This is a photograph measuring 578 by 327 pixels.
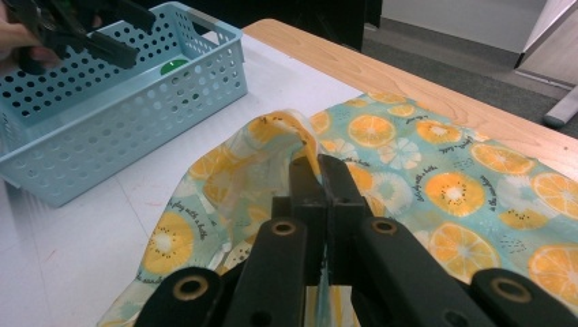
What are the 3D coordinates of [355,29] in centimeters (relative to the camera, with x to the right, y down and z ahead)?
(30.4, -61.2, 134.9)

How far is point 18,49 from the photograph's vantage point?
306 mm

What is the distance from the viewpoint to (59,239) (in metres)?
0.293

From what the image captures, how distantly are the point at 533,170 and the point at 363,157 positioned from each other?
0.149 metres

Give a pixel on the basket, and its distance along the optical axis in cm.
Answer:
[123,128], 31.8 cm

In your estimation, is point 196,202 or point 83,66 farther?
point 83,66

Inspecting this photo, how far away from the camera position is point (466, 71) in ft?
4.524

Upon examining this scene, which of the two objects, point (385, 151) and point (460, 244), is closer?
point (460, 244)

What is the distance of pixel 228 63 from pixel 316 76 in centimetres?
13.0

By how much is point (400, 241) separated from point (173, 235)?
0.215m

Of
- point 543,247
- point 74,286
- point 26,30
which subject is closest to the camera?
point 543,247

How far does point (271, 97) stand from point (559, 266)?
0.334m

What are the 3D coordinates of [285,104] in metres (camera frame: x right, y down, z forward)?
(-0.004, -0.077, 0.390)

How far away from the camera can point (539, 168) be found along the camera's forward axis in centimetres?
26.4

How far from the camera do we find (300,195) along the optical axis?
86 mm

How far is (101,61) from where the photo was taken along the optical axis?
1.457 feet

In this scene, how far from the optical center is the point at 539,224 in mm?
235

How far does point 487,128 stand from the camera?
34.1 centimetres
